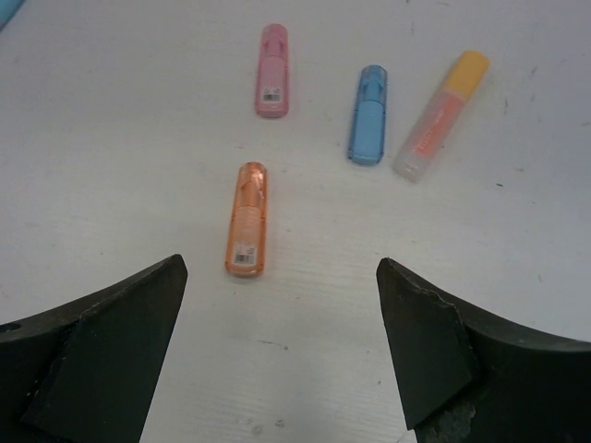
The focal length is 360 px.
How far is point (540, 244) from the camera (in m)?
0.263
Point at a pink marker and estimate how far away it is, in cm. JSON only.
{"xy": [271, 70], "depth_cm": 29.0}
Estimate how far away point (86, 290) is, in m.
0.263
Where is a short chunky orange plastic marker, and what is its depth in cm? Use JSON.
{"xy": [247, 220], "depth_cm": 25.9}
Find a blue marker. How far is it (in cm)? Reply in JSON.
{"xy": [367, 114], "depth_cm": 27.8}
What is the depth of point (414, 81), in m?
0.298
